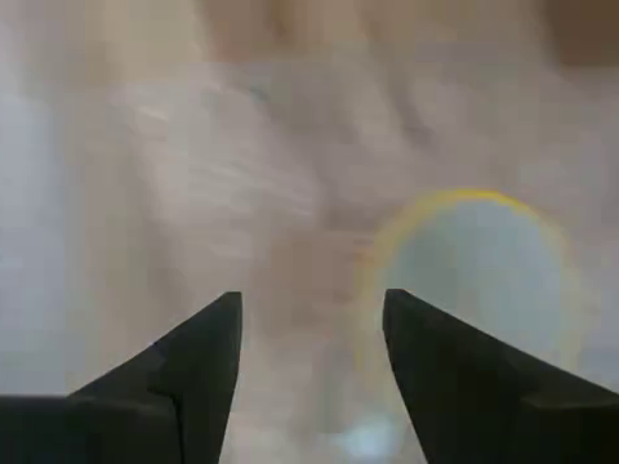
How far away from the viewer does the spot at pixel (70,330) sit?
The estimated depth of the spot at pixel (70,330) from the camera is 21.4 cm.
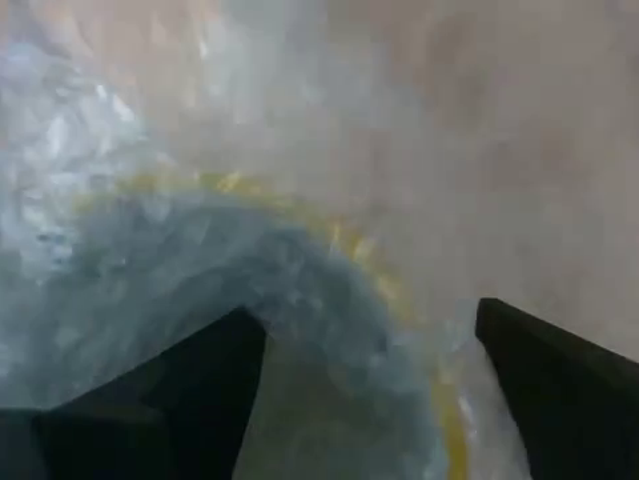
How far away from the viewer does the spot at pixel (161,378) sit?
The estimated depth of the spot at pixel (161,378) from the camera is 6.6 cm.
